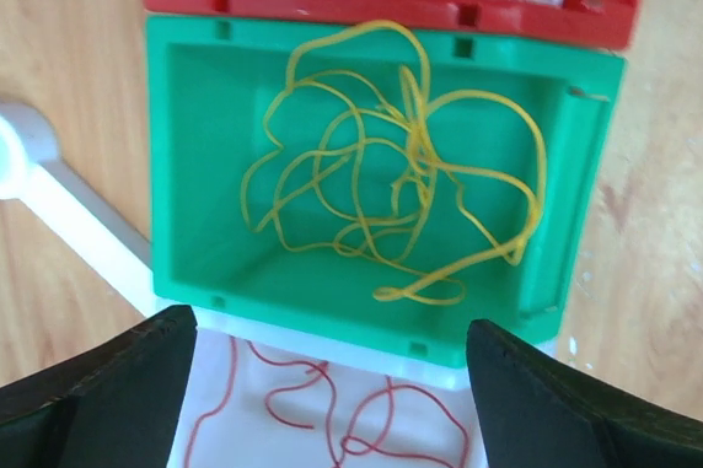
1. Is the green bin @ (183, 200) still farther away than 5.7 centimeters along the line the tool tip is pointing? Answer in JSON.
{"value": true}
2. My fingers vs the green bin @ (183, 200): how far apart, left to right, in centimetres? Answer in JSON. Positive means left.
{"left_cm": 6.7}
